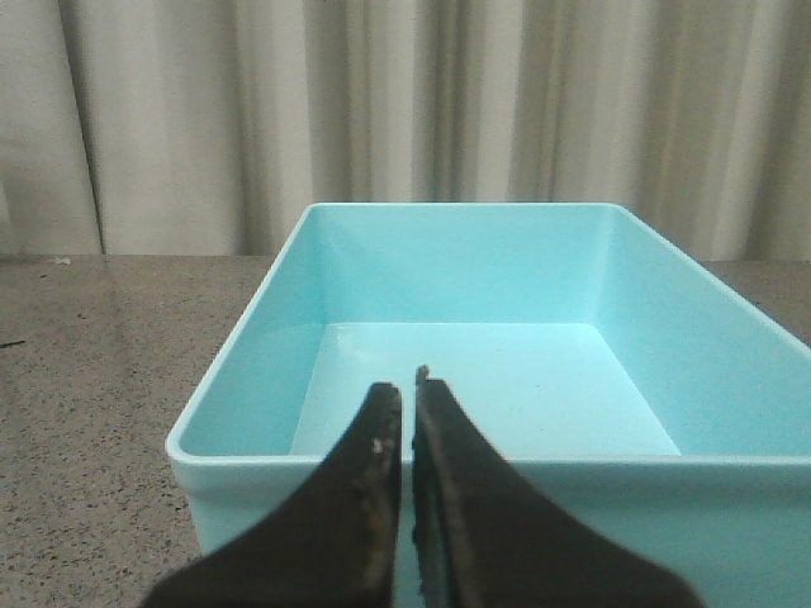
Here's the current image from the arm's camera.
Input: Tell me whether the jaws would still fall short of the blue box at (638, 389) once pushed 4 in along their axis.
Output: yes
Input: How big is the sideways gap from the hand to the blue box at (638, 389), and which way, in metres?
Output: Something like 0.155 m to the right.
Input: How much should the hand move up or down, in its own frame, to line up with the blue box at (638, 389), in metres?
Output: Go 0.139 m down.
